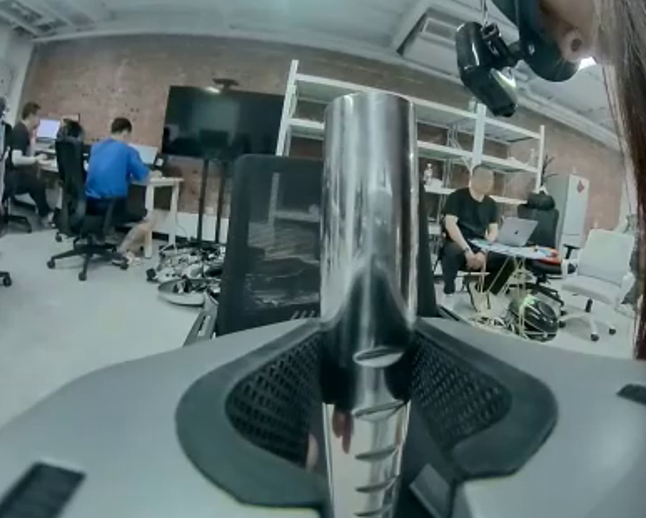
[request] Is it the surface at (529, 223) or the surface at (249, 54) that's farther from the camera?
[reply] The surface at (249, 54)
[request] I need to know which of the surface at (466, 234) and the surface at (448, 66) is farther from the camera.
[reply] The surface at (448, 66)
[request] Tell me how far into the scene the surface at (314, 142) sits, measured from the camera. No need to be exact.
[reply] 2.8m
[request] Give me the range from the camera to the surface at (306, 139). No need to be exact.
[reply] 2.8m
